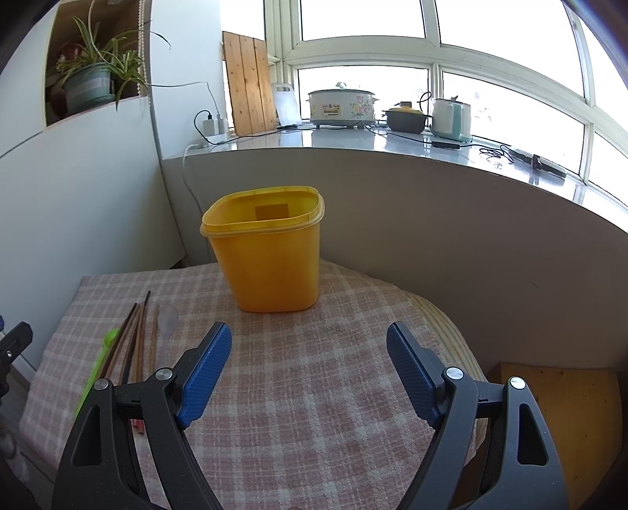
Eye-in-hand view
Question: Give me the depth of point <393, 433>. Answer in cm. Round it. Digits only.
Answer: 17

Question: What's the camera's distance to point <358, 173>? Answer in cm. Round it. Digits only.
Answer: 36

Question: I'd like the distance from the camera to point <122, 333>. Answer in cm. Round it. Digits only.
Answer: 28

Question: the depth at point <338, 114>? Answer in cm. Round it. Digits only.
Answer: 71

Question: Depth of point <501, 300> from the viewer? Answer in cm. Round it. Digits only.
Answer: 35

